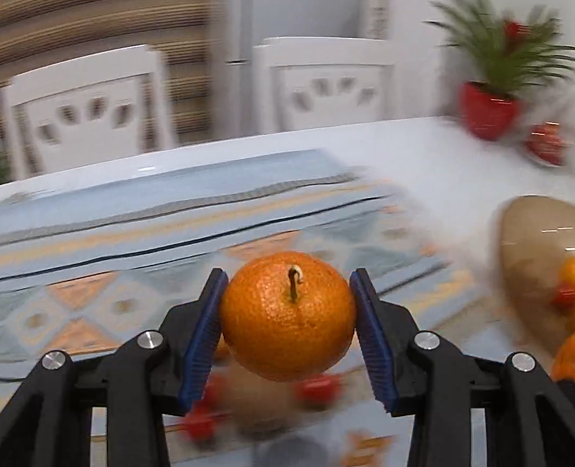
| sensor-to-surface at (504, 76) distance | 56 cm |
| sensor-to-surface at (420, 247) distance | 37 cm |
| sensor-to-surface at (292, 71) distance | 66 cm |
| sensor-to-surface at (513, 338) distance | 26 cm |
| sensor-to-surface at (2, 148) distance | 127 cm |
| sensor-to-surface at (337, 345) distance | 10 cm |
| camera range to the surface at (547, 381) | 6 cm |
